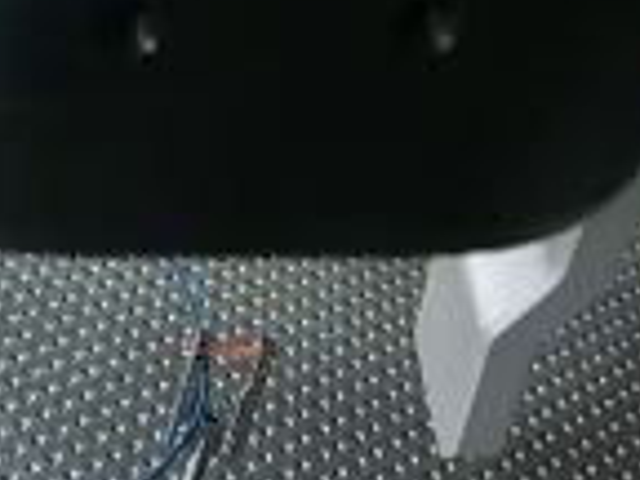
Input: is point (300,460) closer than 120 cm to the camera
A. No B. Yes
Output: B. Yes
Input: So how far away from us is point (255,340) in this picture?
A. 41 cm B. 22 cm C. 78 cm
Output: C. 78 cm
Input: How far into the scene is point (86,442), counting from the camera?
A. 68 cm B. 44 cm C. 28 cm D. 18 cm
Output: A. 68 cm
